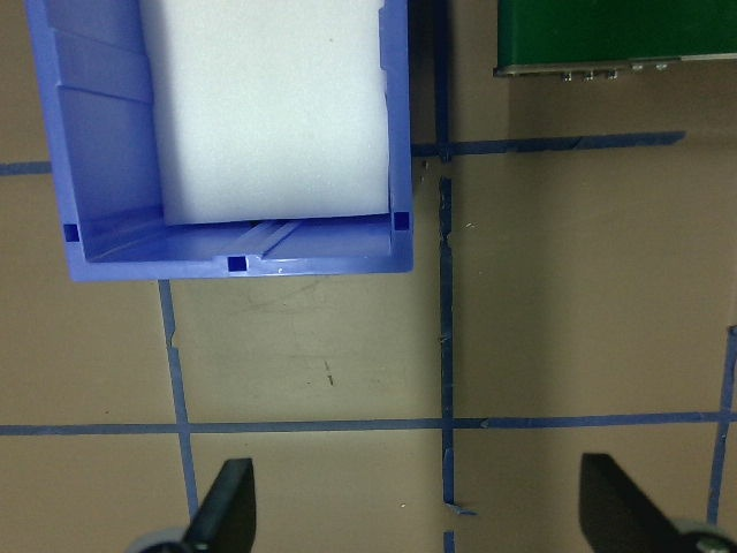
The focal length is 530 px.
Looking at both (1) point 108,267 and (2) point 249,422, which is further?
(2) point 249,422

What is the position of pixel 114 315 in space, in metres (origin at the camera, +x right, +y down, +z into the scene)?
(-0.226, 0.033, 0.465)

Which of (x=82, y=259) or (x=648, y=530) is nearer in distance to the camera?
(x=648, y=530)

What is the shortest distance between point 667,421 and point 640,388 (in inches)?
1.57

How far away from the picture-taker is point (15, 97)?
1.390 ft

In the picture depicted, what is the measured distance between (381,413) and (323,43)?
0.306m

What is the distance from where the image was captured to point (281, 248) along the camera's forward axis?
12.94 inches

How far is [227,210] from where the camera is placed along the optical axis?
40.0cm

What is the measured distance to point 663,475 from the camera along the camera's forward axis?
1.559 ft

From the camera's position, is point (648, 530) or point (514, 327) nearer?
point (648, 530)

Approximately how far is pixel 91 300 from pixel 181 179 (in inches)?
6.02

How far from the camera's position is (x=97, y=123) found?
323 millimetres

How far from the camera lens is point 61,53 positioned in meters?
0.289

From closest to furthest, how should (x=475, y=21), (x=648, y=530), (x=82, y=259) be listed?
(x=648, y=530) < (x=82, y=259) < (x=475, y=21)

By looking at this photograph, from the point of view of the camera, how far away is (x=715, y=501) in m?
0.479

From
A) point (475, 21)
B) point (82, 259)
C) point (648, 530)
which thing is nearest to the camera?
point (648, 530)

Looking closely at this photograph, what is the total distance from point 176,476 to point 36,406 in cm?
14.4

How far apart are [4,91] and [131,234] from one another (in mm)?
190

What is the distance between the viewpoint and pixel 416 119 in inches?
16.20

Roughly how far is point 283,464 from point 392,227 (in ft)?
0.976

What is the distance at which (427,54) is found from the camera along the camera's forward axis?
0.400m

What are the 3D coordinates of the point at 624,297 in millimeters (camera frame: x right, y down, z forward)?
(207, 17, 438)

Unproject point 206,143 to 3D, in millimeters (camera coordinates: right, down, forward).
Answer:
(-122, -98, 391)
